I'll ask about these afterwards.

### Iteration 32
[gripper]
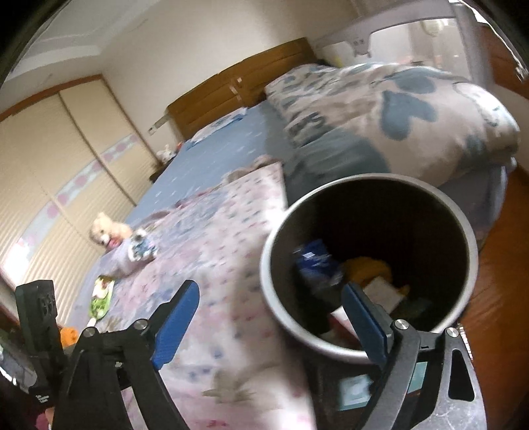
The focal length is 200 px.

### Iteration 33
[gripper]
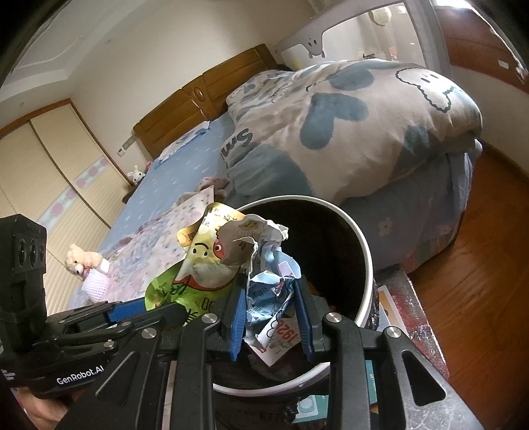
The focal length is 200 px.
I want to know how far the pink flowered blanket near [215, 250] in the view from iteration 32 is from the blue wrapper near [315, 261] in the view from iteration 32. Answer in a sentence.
They're about 14.5 centimeters apart.
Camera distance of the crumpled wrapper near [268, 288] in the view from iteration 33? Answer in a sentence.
Its depth is about 10.7 centimeters.
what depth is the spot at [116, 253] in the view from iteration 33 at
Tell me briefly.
50.0 centimeters, roughly.
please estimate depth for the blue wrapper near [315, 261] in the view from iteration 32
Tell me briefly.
Close to 23.9 centimeters.
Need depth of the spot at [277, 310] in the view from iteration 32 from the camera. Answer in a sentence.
The depth is 14.8 centimeters.
